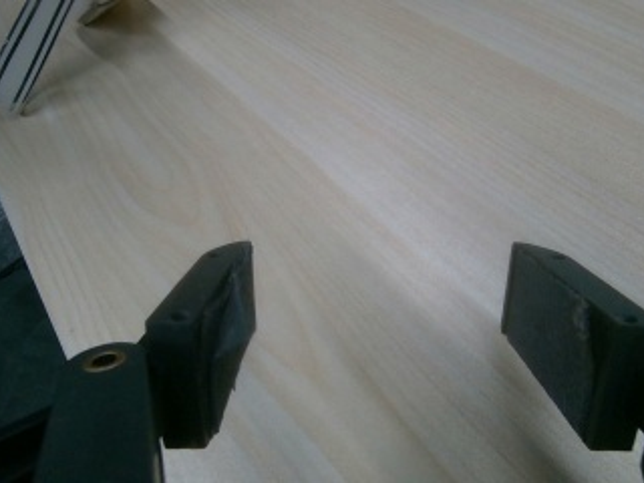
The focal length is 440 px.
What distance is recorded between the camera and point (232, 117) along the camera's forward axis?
0.615 ft

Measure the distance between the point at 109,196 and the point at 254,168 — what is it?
0.07 m

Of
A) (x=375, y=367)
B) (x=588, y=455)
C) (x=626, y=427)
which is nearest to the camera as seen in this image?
(x=626, y=427)

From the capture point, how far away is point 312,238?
14.9cm

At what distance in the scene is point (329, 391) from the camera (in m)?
0.12

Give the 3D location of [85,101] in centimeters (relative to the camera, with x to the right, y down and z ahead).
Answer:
(-11.8, -7.0, 22.2)

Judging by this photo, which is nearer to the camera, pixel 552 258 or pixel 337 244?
pixel 552 258

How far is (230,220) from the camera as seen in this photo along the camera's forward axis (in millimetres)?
162

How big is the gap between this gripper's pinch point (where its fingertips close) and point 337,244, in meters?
0.04

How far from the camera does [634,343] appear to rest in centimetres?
6.3

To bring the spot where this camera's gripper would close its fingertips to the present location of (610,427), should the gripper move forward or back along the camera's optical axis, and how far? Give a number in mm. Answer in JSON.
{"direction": "back", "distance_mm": 44}

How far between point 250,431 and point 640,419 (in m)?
0.10

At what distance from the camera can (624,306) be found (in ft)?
0.22

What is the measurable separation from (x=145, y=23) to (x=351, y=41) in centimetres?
12.5

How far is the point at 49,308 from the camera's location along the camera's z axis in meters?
0.17

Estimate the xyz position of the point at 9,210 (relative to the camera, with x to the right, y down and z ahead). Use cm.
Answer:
(-14.0, -1.4, 20.0)

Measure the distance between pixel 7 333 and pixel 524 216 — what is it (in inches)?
12.35

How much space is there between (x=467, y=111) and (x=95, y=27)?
0.22 metres

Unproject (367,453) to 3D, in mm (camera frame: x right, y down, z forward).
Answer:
(12, 56, 114)

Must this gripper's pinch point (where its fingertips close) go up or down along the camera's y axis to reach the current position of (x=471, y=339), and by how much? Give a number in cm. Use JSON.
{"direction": "down", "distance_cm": 2.1}

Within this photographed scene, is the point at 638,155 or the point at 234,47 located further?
the point at 234,47

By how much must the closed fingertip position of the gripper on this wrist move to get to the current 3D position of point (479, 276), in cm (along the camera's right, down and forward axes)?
(3.3, 0.4, 1.5)

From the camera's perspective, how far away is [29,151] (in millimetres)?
215

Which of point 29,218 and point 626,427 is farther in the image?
point 29,218

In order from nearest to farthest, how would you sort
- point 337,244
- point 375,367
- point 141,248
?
point 375,367
point 337,244
point 141,248

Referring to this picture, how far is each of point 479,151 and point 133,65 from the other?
0.587ft

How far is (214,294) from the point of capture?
7.8cm
